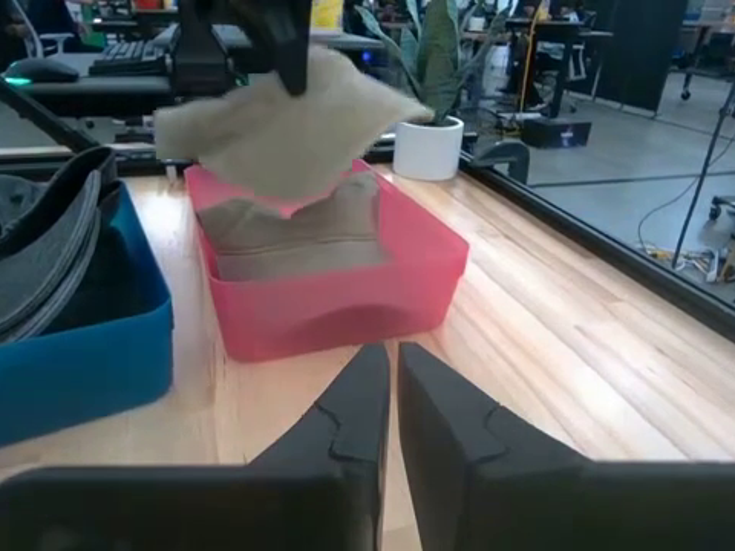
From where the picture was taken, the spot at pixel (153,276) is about 34 cm away.
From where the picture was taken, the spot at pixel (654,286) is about 47 cm away.
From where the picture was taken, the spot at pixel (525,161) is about 75 cm away.
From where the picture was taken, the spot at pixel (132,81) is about 94 cm away.
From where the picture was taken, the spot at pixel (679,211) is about 288 cm away.
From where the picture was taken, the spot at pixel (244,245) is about 38 cm away.
